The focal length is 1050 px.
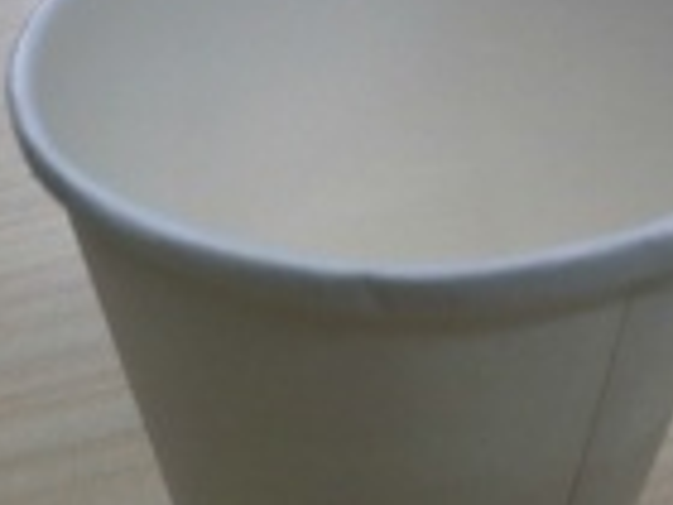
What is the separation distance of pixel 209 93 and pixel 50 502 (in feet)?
0.247

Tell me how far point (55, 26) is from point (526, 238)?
0.070 m

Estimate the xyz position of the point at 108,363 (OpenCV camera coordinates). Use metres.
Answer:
(-0.041, 0.019, 0.188)

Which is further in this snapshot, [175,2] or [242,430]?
[175,2]

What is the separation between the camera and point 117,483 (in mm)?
168

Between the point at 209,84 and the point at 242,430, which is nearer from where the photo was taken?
the point at 242,430

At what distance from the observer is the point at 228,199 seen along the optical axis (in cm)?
13.5

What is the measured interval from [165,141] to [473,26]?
0.042 m

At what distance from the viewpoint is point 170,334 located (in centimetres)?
9.0

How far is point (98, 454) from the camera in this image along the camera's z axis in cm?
17.3

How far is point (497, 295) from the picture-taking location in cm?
7.5

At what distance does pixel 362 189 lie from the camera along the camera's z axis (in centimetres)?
14.4

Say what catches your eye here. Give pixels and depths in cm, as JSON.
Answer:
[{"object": "paper cup", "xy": [411, 276], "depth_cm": 7.4}]

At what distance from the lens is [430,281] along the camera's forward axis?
0.243ft

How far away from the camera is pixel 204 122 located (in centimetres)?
12.9

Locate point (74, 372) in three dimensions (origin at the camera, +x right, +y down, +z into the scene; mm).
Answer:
(-46, 21, 186)
